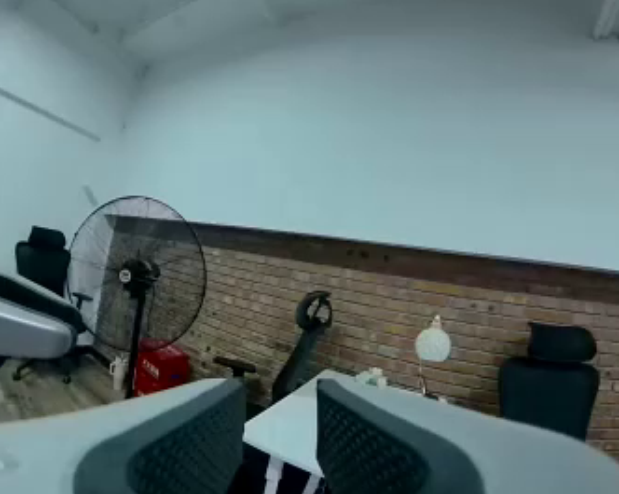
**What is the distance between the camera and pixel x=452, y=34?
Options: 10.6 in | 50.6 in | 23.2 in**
50.6 in

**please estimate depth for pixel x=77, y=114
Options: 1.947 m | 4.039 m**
1.947 m

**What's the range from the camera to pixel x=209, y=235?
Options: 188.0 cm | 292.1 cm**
188.0 cm

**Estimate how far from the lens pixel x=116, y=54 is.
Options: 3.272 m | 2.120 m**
2.120 m

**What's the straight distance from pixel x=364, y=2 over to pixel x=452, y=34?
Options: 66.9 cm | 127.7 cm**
66.9 cm

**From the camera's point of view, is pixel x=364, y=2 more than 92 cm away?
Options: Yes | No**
Yes

